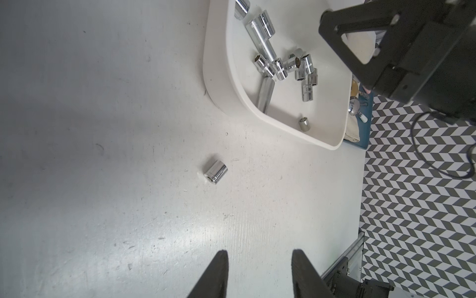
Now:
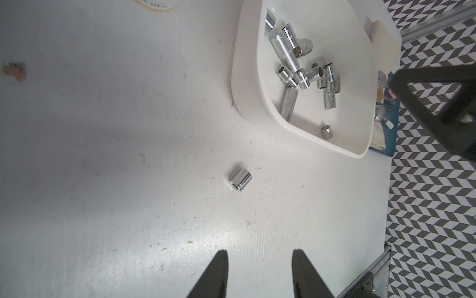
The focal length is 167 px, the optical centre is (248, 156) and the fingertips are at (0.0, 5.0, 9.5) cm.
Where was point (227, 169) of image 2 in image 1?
[201, 162]
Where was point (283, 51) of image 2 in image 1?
[259, 39]
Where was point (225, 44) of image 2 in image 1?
[195, 27]
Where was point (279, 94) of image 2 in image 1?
[256, 84]
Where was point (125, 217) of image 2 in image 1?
[82, 215]
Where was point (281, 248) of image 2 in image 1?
[260, 240]
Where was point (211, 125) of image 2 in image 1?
[182, 115]
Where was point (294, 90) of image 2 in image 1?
[270, 80]
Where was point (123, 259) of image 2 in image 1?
[82, 261]
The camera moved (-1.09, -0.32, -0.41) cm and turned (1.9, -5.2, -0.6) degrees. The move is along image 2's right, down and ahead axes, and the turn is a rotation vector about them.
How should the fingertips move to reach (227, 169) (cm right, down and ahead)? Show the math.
Match in image 1: (201, 162)
Lens distortion: small
With the camera's turn undone = (201, 162) rotated by (-1.9, 5.2, 0.6) degrees = (217, 167)
Disparity in x = 217 − 227 = -10 px
Pixels from centre = 217 − 248 = -31 px
Depth = (focal length × move right − pixels from centre × move ahead) ÷ disparity = (167 × (-1.09) − (-31) × (-0.41)) ÷ (-10) = (-182.03 − 12.71) ÷ (-10) = -194.74 ÷ (-10) = 19.5 cm
Right of the camera = (x − centre x) × depth ÷ focal length = (227 − 248) × 19.5 ÷ 167 = -2.5 cm
Down from the camera = (y − centre y) × depth ÷ focal length = (169 − 156) × 19.5 ÷ 167 = 1.5 cm
Offset = (right, down, depth) − fingertips = (-2.5, 1.5, 19.5) − (0.0, 5.0, 9.5) = (-2.5, -3.5, 10.0) cm
If I closed now, would that point be between the fingertips? no
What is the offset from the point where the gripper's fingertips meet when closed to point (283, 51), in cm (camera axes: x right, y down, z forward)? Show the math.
Match in image 1: (259, 39)
Lens distortion: small
With the camera's turn undone = (259, 39) rotated by (-1.9, 5.2, 0.6) degrees = (275, 46)
Disparity in x = 275 − 283 = -8 px, too small to triangulate
Depth ≈ 22.9 cm
Right of the camera ≈ 4.8 cm
Down from the camera ≈ -13.5 cm
Offset = (right, down, depth) − fingertips = (4.8, -13.5, 22.9) − (0.0, 5.0, 9.5) = (4.8, -18.5, 13.4) cm
If I closed now, would that point be between the fingertips? no
